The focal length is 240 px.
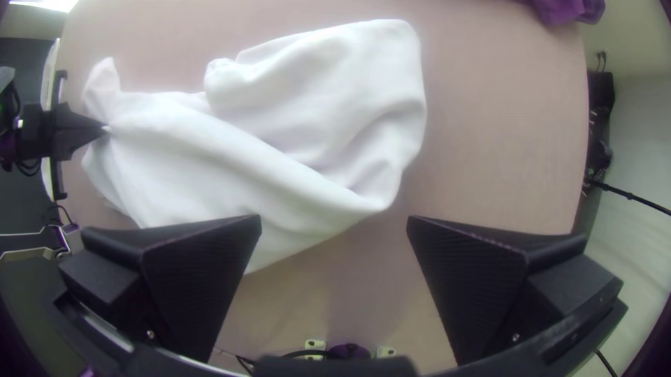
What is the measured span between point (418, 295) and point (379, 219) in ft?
0.328

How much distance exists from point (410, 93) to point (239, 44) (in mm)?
170

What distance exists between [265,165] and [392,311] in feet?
0.689

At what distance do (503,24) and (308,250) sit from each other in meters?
0.291

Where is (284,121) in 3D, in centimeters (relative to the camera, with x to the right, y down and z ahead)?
(-2.8, -2.0, 12.4)

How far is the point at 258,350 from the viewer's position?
25.6cm

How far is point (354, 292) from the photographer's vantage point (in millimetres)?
217

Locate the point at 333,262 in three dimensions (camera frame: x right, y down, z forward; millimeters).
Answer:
(-3, 98, 215)

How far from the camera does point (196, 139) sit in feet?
0.418

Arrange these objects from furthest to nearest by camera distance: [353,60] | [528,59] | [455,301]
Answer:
[528,59]
[353,60]
[455,301]

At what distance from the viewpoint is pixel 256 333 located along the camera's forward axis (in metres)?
0.249

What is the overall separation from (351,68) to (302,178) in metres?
0.061

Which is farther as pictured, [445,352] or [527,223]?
[445,352]

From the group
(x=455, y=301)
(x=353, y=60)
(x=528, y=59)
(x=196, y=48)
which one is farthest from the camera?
(x=196, y=48)

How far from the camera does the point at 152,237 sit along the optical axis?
0.150ft

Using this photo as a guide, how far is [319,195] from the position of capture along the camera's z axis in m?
0.116

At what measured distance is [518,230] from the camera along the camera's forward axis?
18.5cm

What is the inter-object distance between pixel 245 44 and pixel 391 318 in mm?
320

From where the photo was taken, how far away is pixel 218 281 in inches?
2.60

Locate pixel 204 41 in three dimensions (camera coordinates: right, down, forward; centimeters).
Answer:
(-13.8, -12.4, 20.1)

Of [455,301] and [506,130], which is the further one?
[506,130]

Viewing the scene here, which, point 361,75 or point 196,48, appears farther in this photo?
point 196,48

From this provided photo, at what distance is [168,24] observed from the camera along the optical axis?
8.04 inches
